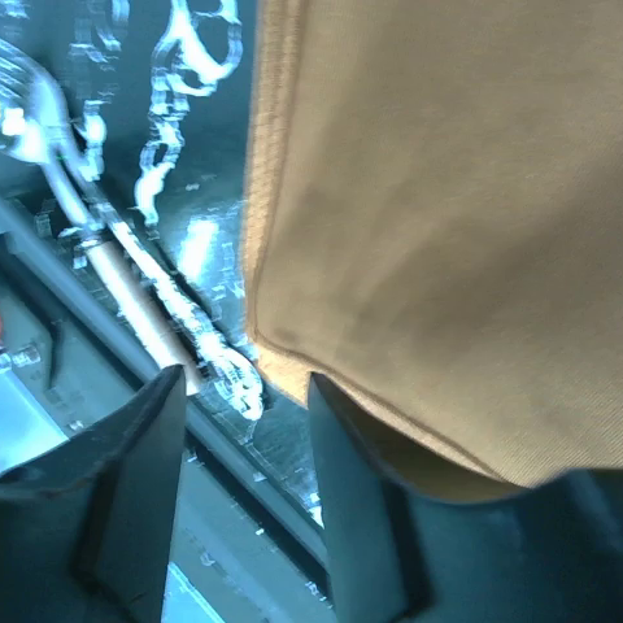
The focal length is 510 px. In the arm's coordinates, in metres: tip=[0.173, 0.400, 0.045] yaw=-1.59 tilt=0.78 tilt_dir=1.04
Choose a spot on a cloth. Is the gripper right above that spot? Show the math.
Cloth: at (452, 258)
Where the gripper would land: (305, 337)
Error right in the picture: about 0.042 m
Error up in the picture: about 0.041 m
Picture right, in the arm's axes = (cos(yaw), sin(yaw)) = (cos(-1.59), sin(-1.59)) = (-0.019, -1.000)
Picture up, in the arm's axes = (-sin(yaw), cos(yaw)) = (1.000, -0.019)
Move = error right * picture right + error up * picture up = 0.042 * (-0.019, -1.000) + 0.041 * (1.000, -0.019) = (0.040, -0.043) m
Goal = tip + move = (0.173, 0.400) + (0.040, -0.043) = (0.213, 0.357) m
Length of the move = sqrt(0.040^2 + (-0.043)^2) = 0.059 m
Lined up (within 0.02 m)? 0.059 >= 0.02, so no
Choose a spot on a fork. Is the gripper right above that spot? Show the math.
Fork: at (13, 100)
Where the gripper would land: (305, 337)
Error right in the picture: about -0.147 m
Error up in the picture: about 0.065 m
Picture right, in the arm's axes = (cos(yaw), sin(yaw)) = (cos(-1.59), sin(-1.59)) = (-0.019, -1.000)
Picture up, in the arm's axes = (-sin(yaw), cos(yaw)) = (1.000, -0.019)
Move = error right * picture right + error up * picture up = -0.147 * (-0.019, -1.000) + 0.065 * (1.000, -0.019) = (0.068, 0.146) m
Goal = tip + move = (0.173, 0.400) + (0.068, 0.146) = (0.241, 0.546) m
Length of the move = sqrt(0.068^2 + 0.146^2) = 0.161 m
Lined up (within 0.02 m)? 0.161 >= 0.02, so no
